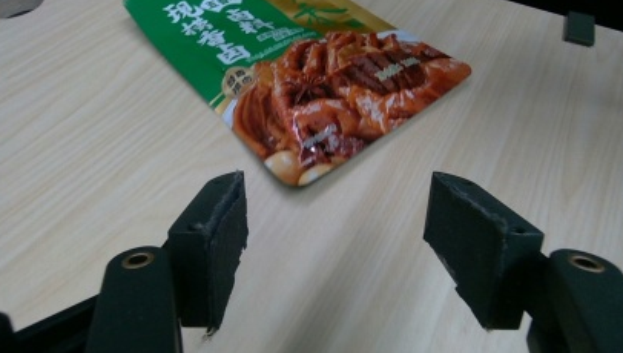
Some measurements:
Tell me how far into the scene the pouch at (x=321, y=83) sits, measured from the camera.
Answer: 21.7 cm.
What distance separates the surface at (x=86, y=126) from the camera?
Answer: 20.9 cm.
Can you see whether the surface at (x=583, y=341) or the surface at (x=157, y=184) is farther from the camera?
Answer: The surface at (x=157, y=184).
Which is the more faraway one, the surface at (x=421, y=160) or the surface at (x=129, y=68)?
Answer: The surface at (x=129, y=68).
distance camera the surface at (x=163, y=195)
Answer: 18.1 cm.
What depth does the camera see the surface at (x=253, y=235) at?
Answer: 16.8 cm.
